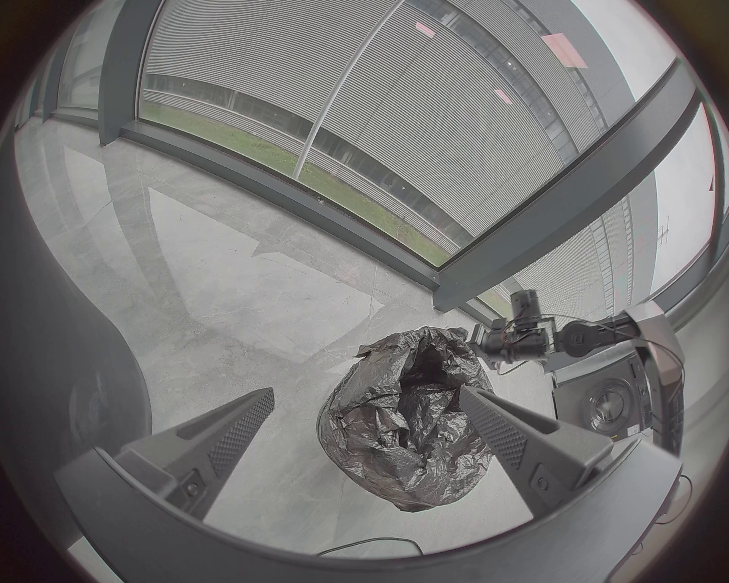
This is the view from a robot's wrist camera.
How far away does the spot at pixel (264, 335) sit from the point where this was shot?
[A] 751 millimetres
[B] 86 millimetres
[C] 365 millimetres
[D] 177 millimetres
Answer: C
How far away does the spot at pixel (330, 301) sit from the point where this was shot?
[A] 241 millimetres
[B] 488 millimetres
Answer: B
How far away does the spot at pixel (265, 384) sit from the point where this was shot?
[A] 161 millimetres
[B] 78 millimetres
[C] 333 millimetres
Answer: C
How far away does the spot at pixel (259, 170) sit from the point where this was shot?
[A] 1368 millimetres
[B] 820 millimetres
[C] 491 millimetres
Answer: C
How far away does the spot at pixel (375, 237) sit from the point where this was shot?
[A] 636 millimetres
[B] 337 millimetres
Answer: A
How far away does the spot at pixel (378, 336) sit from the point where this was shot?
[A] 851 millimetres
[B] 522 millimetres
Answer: B
